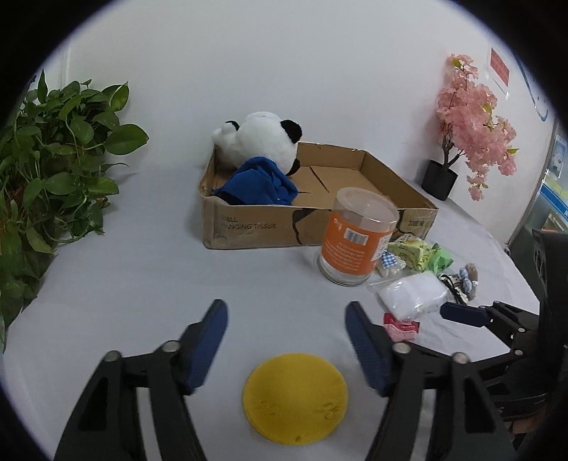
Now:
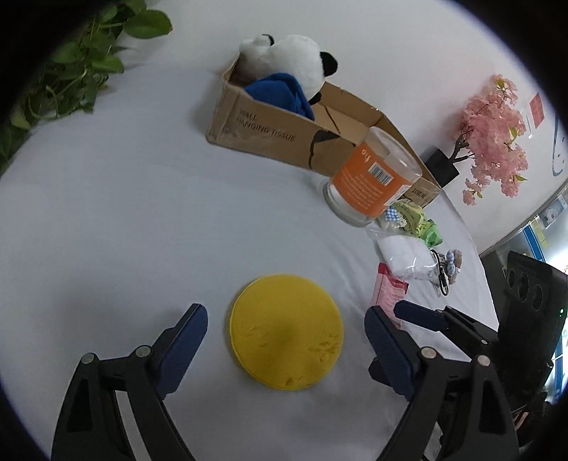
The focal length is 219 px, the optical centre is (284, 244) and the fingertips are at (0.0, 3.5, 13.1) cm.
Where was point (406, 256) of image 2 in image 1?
[412, 297]
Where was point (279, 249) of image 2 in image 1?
[280, 332]
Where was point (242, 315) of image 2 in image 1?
[252, 393]
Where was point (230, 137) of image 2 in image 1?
[222, 240]
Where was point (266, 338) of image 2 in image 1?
[274, 408]
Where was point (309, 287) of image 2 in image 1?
[308, 360]
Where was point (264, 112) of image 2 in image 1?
[241, 213]
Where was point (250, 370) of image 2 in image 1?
[264, 433]
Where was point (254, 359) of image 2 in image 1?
[266, 424]
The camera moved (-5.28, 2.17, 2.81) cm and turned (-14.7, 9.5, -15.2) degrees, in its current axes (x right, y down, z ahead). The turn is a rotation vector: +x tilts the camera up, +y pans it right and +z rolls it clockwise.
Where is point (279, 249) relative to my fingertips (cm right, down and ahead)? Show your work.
Match in image 1: (280, 332)
Lens distortion: small
Corrected for the turn = (280, 332) rotated by (14.7, -9.5, 15.2) degrees = (230, 265)
Parallax in x = 230 - 279 = -49 px
Pixels from centre = 230 - 284 = -54 px
Depth = (focal length * move right - pixels from centre * move ahead) / parallax = (219 * (-5.28) - (-54) * 2.81) / (-49) = (-1156.32 - (-151.74)) / (-49) = -1004.58 / (-49) = 20.5 cm
Right of the camera = (x - centre x) * depth / focal length = (279 - 284) * 20.5 / 219 = -0.5 cm
Down from the camera = (y - centre y) * depth / focal length = (249 - 244) * 20.5 / 219 = 0.5 cm
Offset = (right, down, depth) - fingertips = (-0.5, 0.5, 20.5) - (0.0, 3.5, 13.1) = (-0.5, -3.0, 7.4) cm
Would the fingertips close on that exact spot? no
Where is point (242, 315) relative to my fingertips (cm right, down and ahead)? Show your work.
Match in image 1: (252, 393)
Lens distortion: too large to triangulate
Depth by eye ≈ 14.5 cm
Right of the camera ≈ -2.9 cm
Down from the camera ≈ 4.9 cm
Offset = (right, down, depth) - fingertips = (-2.9, 4.9, 14.5) - (0.0, 3.5, 13.1) = (-2.9, 1.4, 1.4) cm
Would the fingertips close on that exact spot? no
